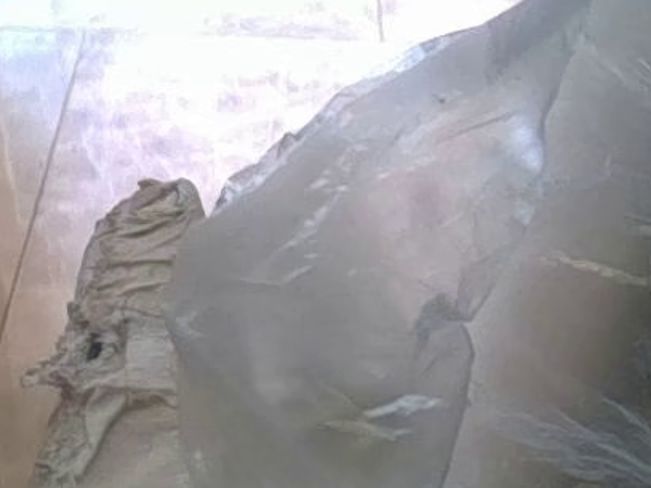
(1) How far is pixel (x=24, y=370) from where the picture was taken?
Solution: Estimated at 96.6 cm.
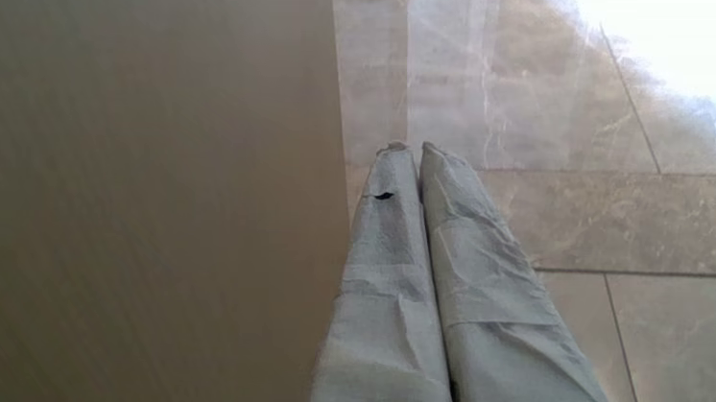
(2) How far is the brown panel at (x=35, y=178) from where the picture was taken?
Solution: Estimated at 16.4 cm.
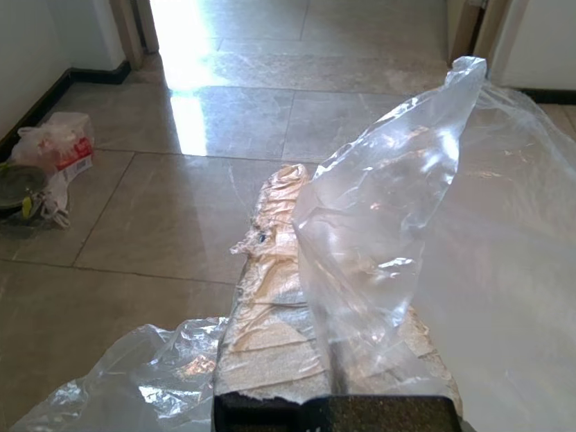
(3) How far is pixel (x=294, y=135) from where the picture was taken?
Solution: Estimated at 128.9 cm.
